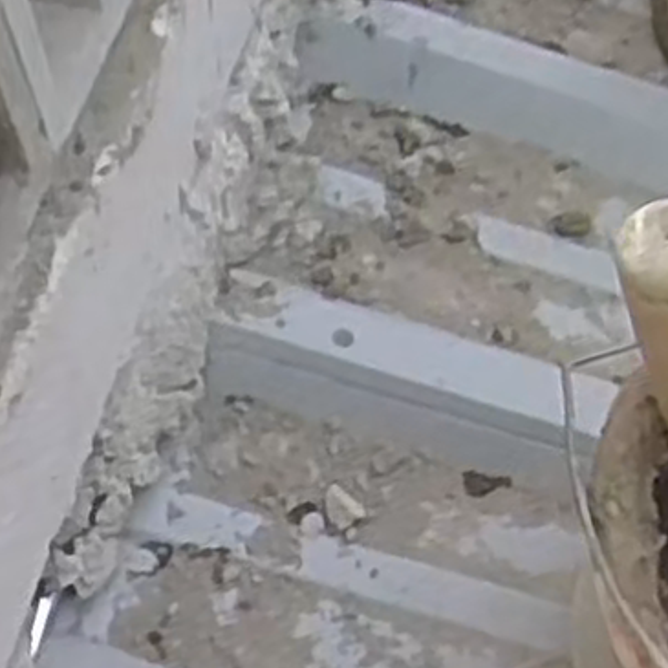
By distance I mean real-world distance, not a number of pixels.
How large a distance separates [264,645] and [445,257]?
244 millimetres

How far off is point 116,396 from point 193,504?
0.232ft

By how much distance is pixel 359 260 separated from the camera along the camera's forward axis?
2.335ft

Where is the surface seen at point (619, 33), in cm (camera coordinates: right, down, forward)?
(18.0, -18.8, 83.4)

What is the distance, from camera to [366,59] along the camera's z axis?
2.512ft

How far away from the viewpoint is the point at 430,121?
0.772 m

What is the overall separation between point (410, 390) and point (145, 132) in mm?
191

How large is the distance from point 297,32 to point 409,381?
22.4cm

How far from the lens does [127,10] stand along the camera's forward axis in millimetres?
553

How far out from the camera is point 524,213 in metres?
0.746

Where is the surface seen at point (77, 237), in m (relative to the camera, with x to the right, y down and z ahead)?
(-0.099, -0.037, 0.510)

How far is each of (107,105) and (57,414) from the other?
5.03 inches

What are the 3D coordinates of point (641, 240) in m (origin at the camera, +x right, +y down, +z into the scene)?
(0.095, -0.029, 0.404)

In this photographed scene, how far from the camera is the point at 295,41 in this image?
0.756m

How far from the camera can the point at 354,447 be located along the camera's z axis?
651 mm

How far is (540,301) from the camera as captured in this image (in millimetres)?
720

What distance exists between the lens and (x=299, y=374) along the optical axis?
652 mm
